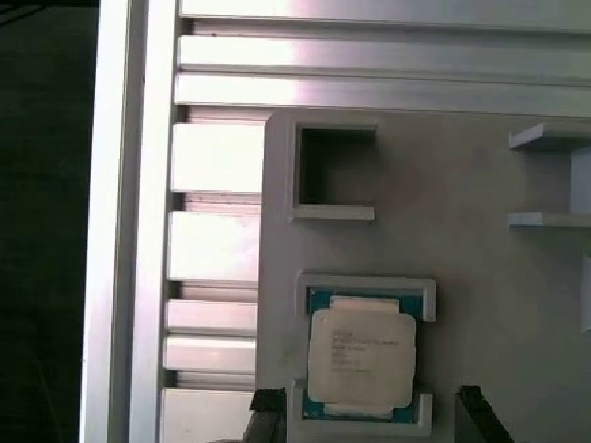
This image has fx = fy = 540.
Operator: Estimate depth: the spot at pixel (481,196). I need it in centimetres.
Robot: Looks like 23.0 centimetres.
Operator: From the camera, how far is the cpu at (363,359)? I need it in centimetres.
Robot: I'd estimate 22.0 centimetres.
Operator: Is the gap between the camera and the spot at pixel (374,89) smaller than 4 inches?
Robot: No.
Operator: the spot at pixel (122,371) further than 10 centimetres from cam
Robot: Yes.
